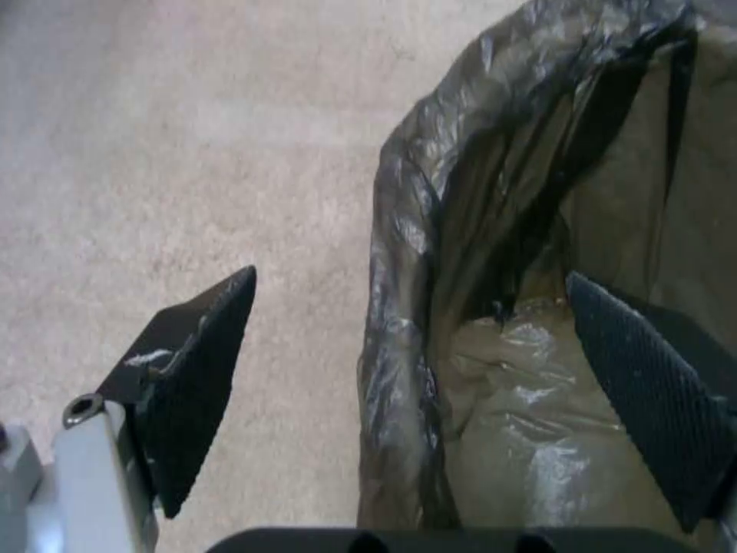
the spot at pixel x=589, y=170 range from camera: 0.235 meters
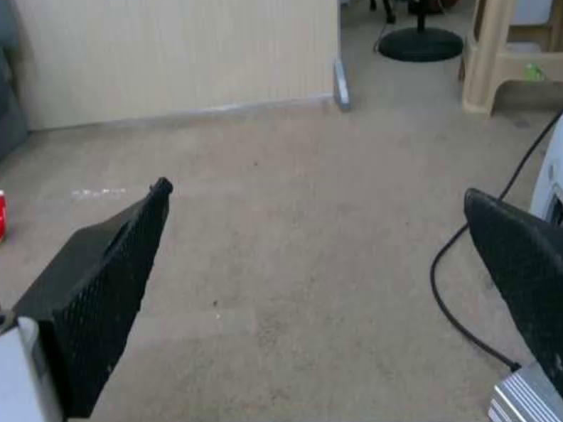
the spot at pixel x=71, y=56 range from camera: 1.242 meters
